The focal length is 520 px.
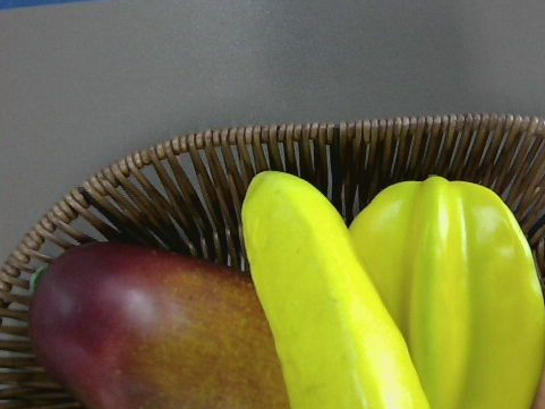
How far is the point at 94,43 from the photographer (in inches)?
10.47

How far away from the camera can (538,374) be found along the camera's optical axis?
0.554ft

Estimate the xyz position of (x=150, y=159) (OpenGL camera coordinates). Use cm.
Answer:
(-4.8, 1.8, -21.0)

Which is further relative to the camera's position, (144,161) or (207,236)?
(207,236)

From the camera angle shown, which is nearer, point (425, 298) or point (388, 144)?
point (425, 298)

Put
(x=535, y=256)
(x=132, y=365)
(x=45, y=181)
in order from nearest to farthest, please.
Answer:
(x=132, y=365) → (x=535, y=256) → (x=45, y=181)

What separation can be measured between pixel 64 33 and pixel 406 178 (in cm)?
18.4

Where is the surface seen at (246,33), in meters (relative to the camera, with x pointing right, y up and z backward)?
(-0.013, 0.085, -0.261)

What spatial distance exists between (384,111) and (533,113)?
0.07 meters

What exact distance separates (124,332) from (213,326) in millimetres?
30

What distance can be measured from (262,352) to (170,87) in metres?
0.14

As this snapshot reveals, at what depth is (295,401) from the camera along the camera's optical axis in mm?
153

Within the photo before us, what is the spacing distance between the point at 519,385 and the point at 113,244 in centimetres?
15.2

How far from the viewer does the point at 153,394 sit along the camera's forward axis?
17.8 centimetres

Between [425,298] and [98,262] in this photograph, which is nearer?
[425,298]

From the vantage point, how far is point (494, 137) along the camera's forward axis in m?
0.20

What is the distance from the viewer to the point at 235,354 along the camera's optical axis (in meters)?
0.18

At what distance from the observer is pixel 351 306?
155 mm

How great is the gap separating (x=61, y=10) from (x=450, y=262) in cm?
22.5

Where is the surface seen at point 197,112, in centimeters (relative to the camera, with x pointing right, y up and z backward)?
(-3.6, 4.5, -25.8)

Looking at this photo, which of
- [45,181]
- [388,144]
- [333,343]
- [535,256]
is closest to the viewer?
[333,343]

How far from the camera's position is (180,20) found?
0.867 feet

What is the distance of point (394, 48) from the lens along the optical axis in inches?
10.01
